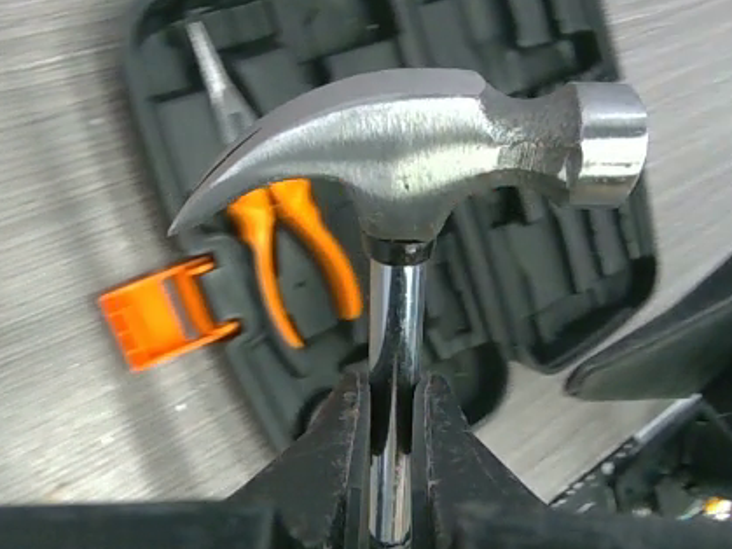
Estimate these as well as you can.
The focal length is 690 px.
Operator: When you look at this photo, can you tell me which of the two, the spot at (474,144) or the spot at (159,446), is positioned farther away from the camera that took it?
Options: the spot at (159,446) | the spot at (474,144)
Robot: the spot at (159,446)
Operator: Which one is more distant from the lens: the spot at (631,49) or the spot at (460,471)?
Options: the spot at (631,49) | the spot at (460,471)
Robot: the spot at (631,49)
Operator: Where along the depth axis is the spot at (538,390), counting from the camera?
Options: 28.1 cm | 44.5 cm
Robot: 44.5 cm
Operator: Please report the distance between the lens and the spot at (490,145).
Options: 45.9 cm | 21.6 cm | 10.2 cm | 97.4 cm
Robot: 10.2 cm
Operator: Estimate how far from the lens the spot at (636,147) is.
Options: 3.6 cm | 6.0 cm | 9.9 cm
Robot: 9.9 cm
